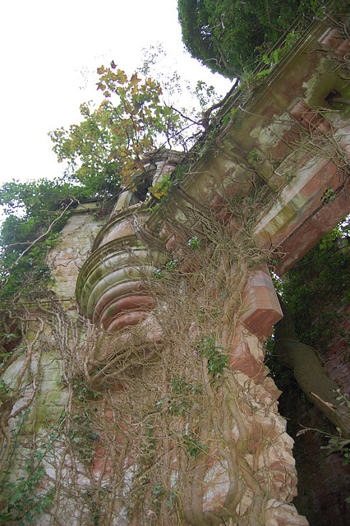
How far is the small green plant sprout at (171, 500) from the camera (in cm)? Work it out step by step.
Edges: (174, 491), (168, 507)
Physical size ≈ 12.7 cm
Size in pixels = √((174 − 168)² + (507 − 491)²) = 17 px
Focal length ≈ 370 px
Distance = focal length × physical size / size in pixels = 370 × 12.7 / 17 = 276.4 cm
